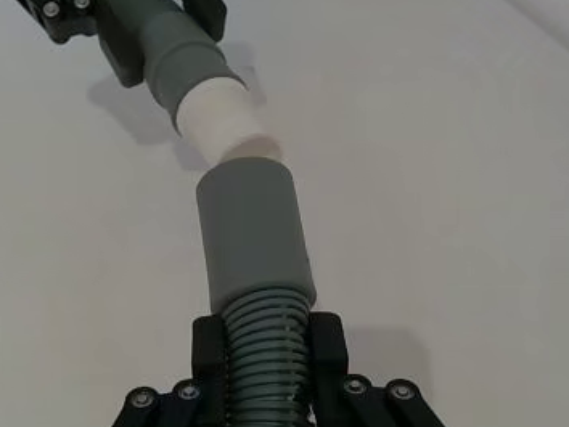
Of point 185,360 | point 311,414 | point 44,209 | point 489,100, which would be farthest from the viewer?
point 489,100

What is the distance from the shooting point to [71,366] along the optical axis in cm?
26.3

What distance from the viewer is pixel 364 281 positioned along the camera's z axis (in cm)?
29.8

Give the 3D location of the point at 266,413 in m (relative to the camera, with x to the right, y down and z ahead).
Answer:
(-0.004, 0.048, 0.148)

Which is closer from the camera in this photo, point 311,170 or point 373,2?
point 311,170

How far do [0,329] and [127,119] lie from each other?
0.149m

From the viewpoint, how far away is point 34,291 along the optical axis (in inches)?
11.35

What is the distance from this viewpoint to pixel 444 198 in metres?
0.337

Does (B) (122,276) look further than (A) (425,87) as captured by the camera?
No

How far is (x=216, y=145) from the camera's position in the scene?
19.2 cm

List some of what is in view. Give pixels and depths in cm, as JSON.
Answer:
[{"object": "wide grey cuff", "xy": [256, 230], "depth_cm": 17.2}]

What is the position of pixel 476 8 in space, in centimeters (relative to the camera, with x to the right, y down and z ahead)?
(13.3, -14.2, 46.1)

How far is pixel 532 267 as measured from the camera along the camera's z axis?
309 mm

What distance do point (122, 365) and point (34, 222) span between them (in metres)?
0.099

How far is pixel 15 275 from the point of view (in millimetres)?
294

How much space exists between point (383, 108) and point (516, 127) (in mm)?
77

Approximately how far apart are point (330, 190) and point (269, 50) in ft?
0.423

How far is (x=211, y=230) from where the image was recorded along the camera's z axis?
17.7 cm
